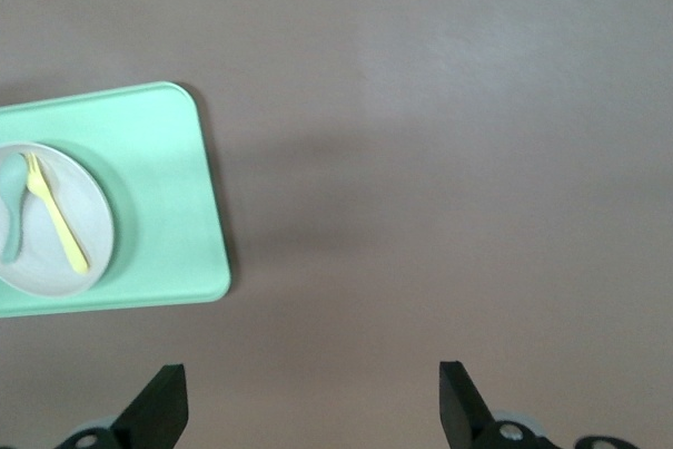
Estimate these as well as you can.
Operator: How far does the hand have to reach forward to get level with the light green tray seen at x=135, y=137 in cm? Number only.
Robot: 35.6
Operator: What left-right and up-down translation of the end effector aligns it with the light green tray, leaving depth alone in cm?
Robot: left by 22.9; up by 10.7
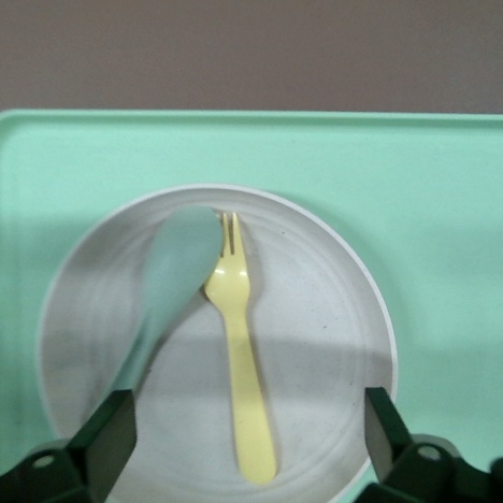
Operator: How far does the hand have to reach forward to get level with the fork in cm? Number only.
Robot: 6.4
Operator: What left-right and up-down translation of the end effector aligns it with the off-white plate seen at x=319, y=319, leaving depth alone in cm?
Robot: right by 3.6; up by 0.9
